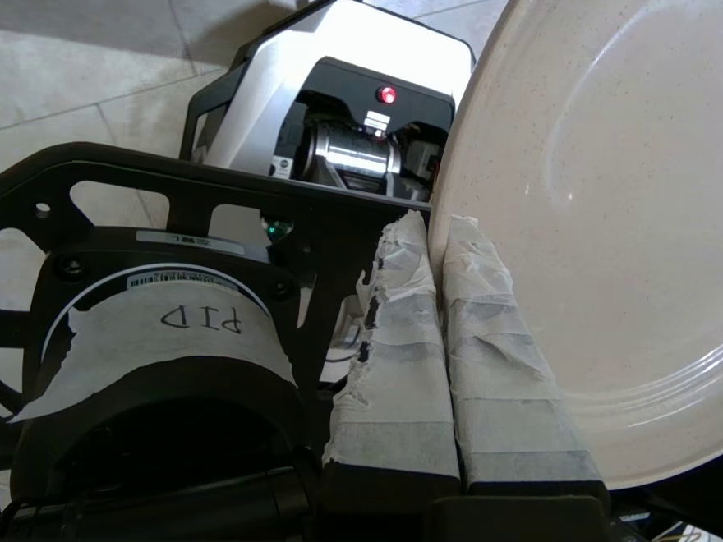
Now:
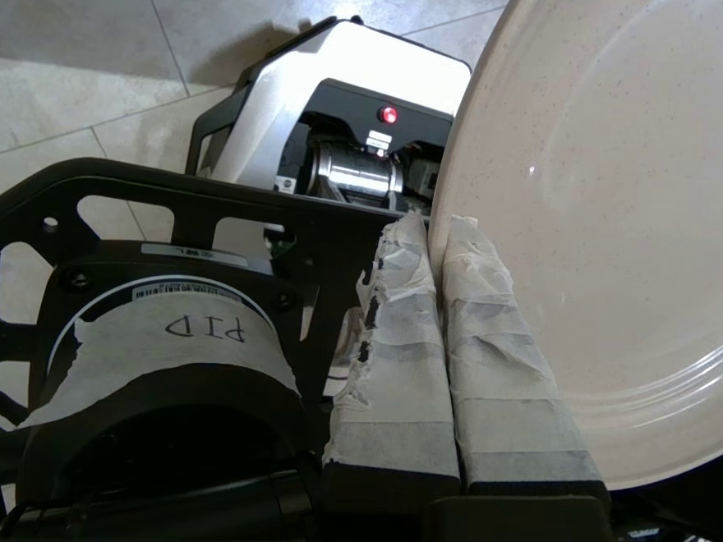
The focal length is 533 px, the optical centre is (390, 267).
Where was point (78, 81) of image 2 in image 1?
[84, 57]
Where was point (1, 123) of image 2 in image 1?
[6, 98]
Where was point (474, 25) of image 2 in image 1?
[483, 10]
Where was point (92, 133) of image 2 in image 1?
[98, 110]
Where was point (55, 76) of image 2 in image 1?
[61, 51]
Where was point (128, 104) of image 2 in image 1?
[134, 81]
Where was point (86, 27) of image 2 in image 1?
[94, 2]
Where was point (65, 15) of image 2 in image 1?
out of view
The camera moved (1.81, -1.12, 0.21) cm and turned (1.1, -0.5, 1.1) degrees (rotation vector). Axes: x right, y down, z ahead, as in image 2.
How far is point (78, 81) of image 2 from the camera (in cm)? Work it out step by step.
Match in image 1: (84, 57)
Lens distortion: small
With the camera's turn undone = (84, 57) rotated by (-1.1, 0.5, -1.1) degrees = (89, 76)
Disparity in x = 89 - 78 = 11 px
Pixels from centre = 89 - 390 = -301 px
Depth = (focal length × move right - pixels from centre × move ahead) / disparity = (533 × 1.81 - (-301) × 0.21) / 11 = (964.73 - (-63.21)) / 11 = 1027.94 / 11 = 93.4 cm
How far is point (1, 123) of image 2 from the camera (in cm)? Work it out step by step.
Match in image 1: (6, 98)
Lens distortion: too large to triangulate
Depth ≈ 90.7 cm
